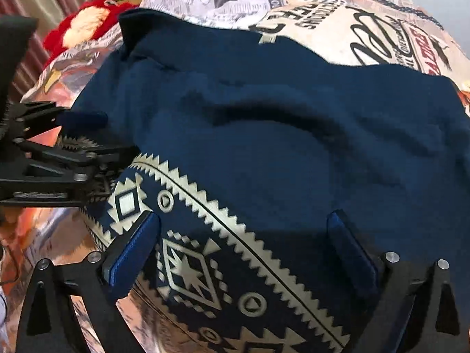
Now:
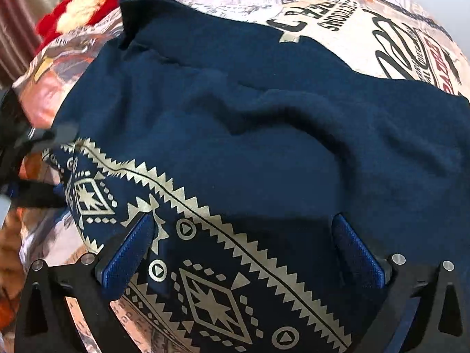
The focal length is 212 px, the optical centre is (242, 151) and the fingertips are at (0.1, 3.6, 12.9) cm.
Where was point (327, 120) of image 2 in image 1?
[305, 110]
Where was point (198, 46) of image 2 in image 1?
[188, 53]
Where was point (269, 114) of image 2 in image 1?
[253, 108]
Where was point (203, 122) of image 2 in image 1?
[194, 119]
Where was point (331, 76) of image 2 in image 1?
[307, 69]
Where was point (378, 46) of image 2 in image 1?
[355, 38]
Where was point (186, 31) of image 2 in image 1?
[178, 40]
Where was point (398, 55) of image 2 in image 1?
[377, 45]
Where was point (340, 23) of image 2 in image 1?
[318, 21]
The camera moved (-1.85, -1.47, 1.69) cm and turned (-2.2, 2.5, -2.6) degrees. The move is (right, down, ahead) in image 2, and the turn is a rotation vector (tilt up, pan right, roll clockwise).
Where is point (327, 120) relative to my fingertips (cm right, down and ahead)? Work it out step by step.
Same point in image 1: (305, 110)
Lens distortion: too large to triangulate
Depth ≈ 11.6 cm
Right of the camera ≈ 5.0 cm
Down from the camera ≈ -1.8 cm
Offset = (right, down, depth) − fingertips = (5.0, -1.8, 11.6) − (0.1, 3.6, 12.9) = (4.9, -5.4, -1.3) cm
Would the fingertips close on that exact spot? no
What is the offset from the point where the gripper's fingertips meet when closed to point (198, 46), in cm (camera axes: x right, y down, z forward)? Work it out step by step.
Same point in image 1: (188, 53)
Lens distortion: too large to triangulate
Depth ≈ 16.8 cm
Right of the camera ≈ -3.9 cm
Down from the camera ≈ -9.3 cm
Offset = (right, down, depth) − fingertips = (-3.9, -9.3, 16.8) − (0.1, 3.6, 12.9) = (-4.0, -12.9, 3.9) cm
Would the fingertips close on that exact spot? no
